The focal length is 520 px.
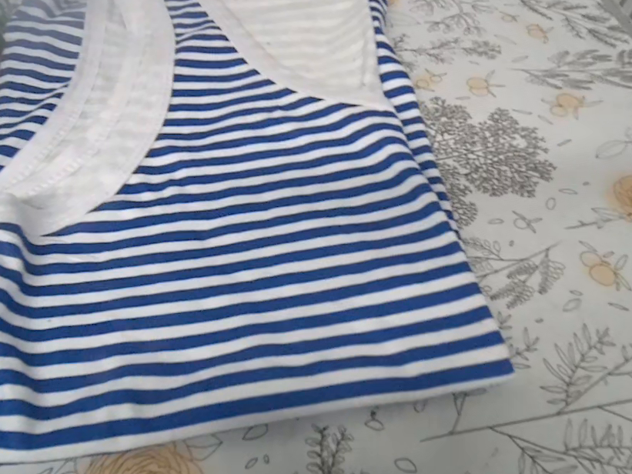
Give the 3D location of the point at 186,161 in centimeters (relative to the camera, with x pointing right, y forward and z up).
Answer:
(-6.0, 23.5, 3.2)

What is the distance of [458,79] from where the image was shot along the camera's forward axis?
0.29 metres

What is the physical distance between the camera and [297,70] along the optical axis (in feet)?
0.91

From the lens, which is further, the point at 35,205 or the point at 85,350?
the point at 35,205

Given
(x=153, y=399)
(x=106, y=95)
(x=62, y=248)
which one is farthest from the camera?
(x=106, y=95)

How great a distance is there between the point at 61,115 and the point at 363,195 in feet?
0.49

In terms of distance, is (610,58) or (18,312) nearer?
(18,312)

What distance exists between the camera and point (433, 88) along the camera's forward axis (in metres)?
0.29

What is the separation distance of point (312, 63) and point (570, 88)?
0.14 metres

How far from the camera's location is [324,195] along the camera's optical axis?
8.95 inches

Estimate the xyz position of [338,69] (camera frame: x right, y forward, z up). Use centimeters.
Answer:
(1.1, 27.6, 8.3)

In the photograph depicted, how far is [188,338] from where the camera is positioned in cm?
18.5

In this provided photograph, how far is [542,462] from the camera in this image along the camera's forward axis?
0.17m

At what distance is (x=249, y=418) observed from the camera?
0.554 feet

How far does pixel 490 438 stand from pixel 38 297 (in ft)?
0.56

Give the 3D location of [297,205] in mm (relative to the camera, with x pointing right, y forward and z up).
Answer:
(-9, 224, 13)

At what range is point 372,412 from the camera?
0.18 m

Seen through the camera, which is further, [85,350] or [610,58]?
[610,58]

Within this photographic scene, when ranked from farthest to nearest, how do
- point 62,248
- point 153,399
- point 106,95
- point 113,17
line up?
point 113,17 → point 106,95 → point 62,248 → point 153,399

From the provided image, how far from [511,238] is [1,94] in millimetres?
255

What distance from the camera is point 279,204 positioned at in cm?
22.4

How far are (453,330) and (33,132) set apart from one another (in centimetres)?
20.4
